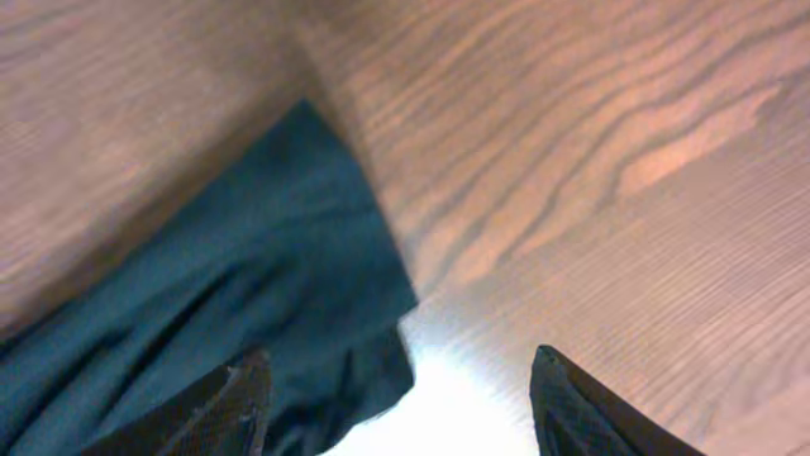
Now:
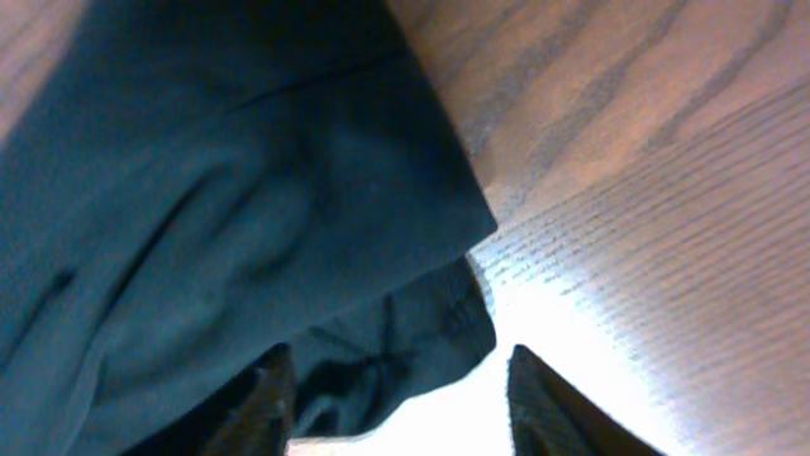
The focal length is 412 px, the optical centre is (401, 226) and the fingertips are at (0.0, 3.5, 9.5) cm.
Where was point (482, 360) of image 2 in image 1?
[405, 393]
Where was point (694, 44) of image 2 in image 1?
[518, 211]
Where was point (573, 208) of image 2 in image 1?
[459, 295]
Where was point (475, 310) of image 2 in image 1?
[402, 360]
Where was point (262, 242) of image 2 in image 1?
[270, 312]
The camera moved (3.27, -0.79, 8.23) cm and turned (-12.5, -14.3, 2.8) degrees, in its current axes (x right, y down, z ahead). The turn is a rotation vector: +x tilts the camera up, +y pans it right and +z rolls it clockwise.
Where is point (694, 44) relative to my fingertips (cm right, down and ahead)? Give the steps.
In image 1: (518, 211)
Lens distortion: small
With the camera's turn undone = (518, 211) rotated by (12.5, 14.3, -2.8) degrees = (644, 102)
Parallax in y = 102 - 44 = 58 px
Pixels from centre = 102 - 226 = -124 px
Depth = (focal length · move down - pixels from centre · move ahead) / parallax = (412 · (-0.79) - (-124) · 8.23) / 58 = (-325.48 - (-1020.52)) / 58 = 695.04 / 58 = 12.0 cm
Right of the camera = (x - centre x) · depth / focal length = (694 - 401) · 12.0 / 412 = 8.5 cm
Down from the camera = (y - centre y) · depth / focal length = (44 - 226) · 12.0 / 412 = -5.3 cm
Offset = (right, down, depth) - fingertips = (8.5, -5.3, 12.0) - (0.0, 3.5, 9.5) = (8.5, -8.8, 2.5) cm
Between the fingers? no
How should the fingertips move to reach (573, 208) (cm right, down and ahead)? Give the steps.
In image 1: (459, 295)
Lens distortion: small
With the camera's turn undone = (459, 295) rotated by (12.5, 14.3, -2.8) degrees = (570, 200)
Parallax in y = 200 - 208 = -8 px, too small to triangulate
Estimated depth ≈ 13.3 cm
Right of the camera = (x - centre x) · depth / focal length = (573 - 401) · 13.3 / 412 = 5.6 cm
Down from the camera = (y - centre y) · depth / focal length = (208 - 226) · 13.3 / 412 = -0.6 cm
Offset = (right, down, depth) - fingertips = (5.6, -0.6, 13.3) - (0.0, 3.5, 9.5) = (5.6, -4.1, 3.8) cm
Between the fingers? no
